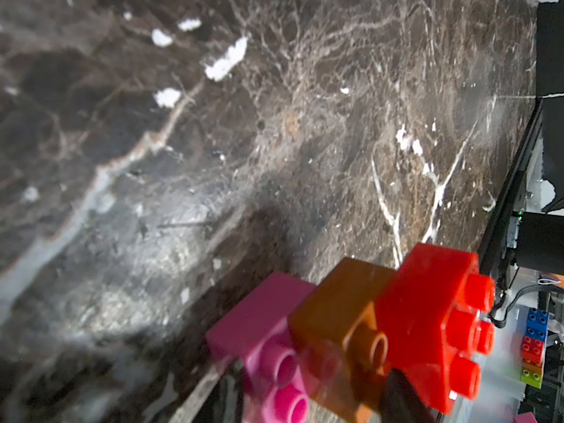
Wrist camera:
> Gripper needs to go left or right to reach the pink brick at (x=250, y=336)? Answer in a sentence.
Horizontally, the pink brick at (x=250, y=336) is offset from the gripper to the left.
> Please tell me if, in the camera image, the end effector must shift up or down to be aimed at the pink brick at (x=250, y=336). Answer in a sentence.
Per the wrist feed, pointing the jaws at the pink brick at (x=250, y=336) needs a move up.
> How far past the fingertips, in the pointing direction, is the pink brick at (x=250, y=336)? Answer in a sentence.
The forward offset of the pink brick at (x=250, y=336) from the gripper's fingertips along the gripper's axis is 0.5 cm.
